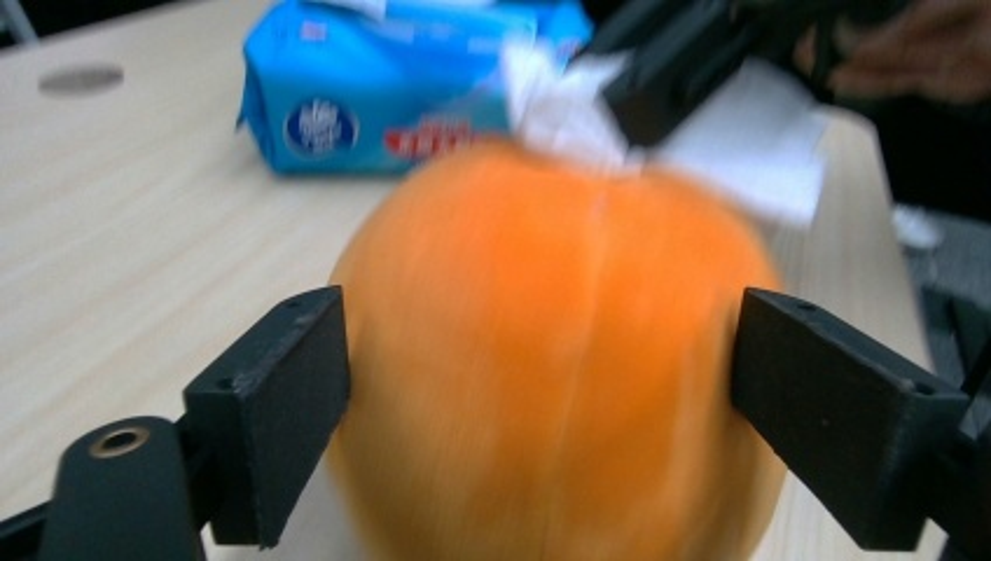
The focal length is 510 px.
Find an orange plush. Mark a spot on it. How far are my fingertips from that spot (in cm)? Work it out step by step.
Where the fingertips would meet: pixel (538, 314), depth ≈ 11.4 cm
Orange plush: pixel (545, 438), depth ≈ 9.4 cm
Forward = object depth - fingertip depth = 9.4 - 11.4 = -2.0 cm
Right of the fingertips ≈ 0.0 cm
Down from the fingertips ≈ 2.2 cm
Distance = √(forward² + right² + down²) = √((-2.0)² + 0.0² + 2.2²) = 3.0 cm
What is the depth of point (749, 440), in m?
0.097
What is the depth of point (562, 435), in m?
0.094
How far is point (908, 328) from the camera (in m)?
0.225
